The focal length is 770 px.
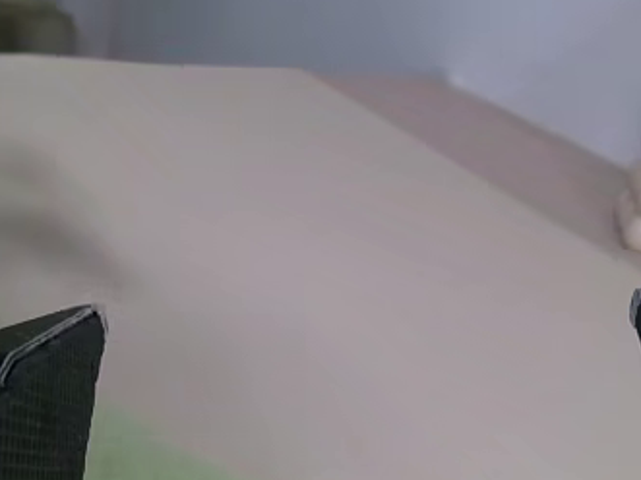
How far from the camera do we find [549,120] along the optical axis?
2.606 ft

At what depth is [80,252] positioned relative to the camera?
37.1cm

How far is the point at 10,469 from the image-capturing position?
6.9cm

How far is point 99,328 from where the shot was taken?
10.0cm

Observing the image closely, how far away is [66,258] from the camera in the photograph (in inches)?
14.34

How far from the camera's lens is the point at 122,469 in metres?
0.240
